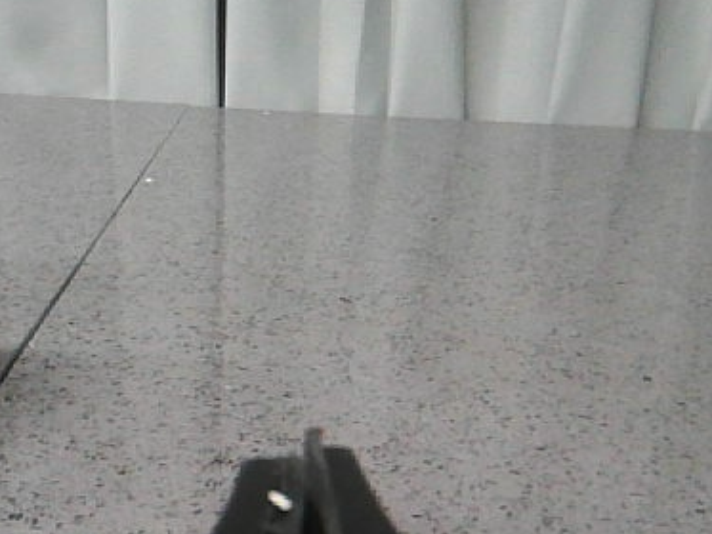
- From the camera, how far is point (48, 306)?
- approx. 38.7 centimeters
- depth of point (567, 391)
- approx. 35.3 centimeters
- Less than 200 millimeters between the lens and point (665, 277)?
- no
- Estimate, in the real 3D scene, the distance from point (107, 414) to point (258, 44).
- approx. 46.9 centimeters
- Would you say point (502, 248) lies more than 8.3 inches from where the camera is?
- yes
